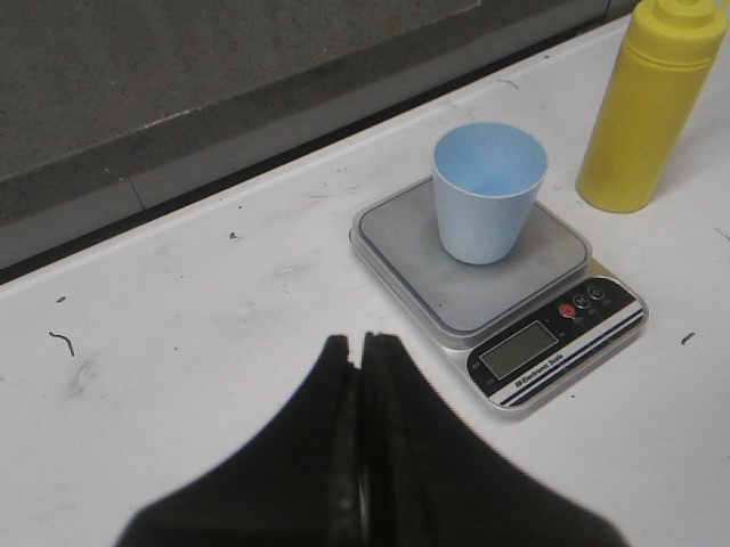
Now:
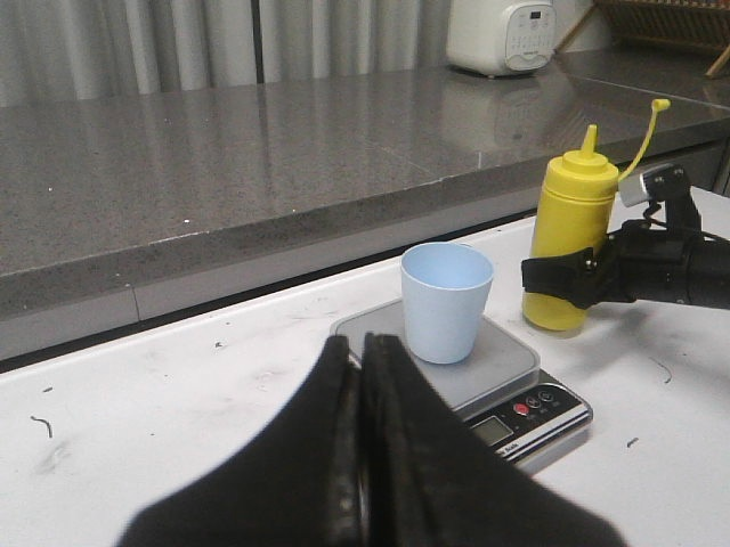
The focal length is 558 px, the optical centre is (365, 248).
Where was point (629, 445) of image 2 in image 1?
[683, 341]
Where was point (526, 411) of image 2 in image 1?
[573, 314]
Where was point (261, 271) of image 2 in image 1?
[270, 141]
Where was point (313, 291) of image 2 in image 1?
[331, 159]
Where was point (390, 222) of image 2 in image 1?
[416, 65]
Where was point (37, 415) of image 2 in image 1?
[55, 330]
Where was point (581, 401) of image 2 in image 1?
[635, 298]
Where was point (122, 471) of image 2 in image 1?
[151, 391]
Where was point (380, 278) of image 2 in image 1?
[408, 137]
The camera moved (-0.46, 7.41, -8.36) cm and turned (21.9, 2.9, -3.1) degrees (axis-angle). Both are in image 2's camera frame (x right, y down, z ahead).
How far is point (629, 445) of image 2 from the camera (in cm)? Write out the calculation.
Match in image 1: (683, 341)
Lens distortion: small
Without the rotation = (683, 341) rotated by (-21.9, -2.9, 3.1) degrees = (681, 601)
Shift in y = 601 − 445 = 156 px
Pixels from centre = 601 − 248 = 353 px
Depth = (focal length × move down − pixels from centre × move ahead) / shift = (558 × 7.41 − 353 × (-8.36)) / 156 = (4134.78 − (-2951.08)) / 156 = 7085.86 / 156 = 45.4 cm
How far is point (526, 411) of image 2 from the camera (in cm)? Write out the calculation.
Match in image 1: (573, 314)
Lens distortion: small
Without the rotation = (573, 314) rotated by (-21.9, -2.9, 3.1) degrees = (556, 562)
Shift in y = 562 − 411 = 151 px
Pixels from centre = 562 − 248 = 314 px
Depth = (focal length × move down − pixels from centre × move ahead) / shift = (558 × 7.41 − 314 × (-8.36)) / 151 = (4134.78 − (-2625.04)) / 151 = 6759.82 / 151 = 44.8 cm
